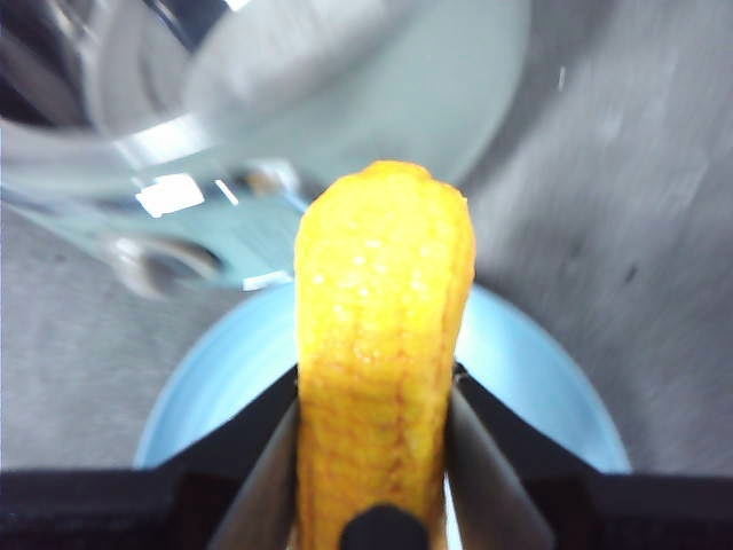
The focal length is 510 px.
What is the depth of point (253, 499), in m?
0.08
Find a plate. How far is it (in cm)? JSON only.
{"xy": [219, 379], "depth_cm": 24.3}
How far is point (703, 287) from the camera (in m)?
0.22
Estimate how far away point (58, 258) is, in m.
0.30
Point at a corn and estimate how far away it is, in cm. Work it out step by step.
Position in the image: (384, 345)
Endpoints: (297, 355), (453, 355)
Span in the image = 453 − 297 = 156 px
Physical span ≈ 3.0 cm
Distance from the camera = focal length × physical span / span in the image = 510 × 3.0 / 156 = 9.8 cm
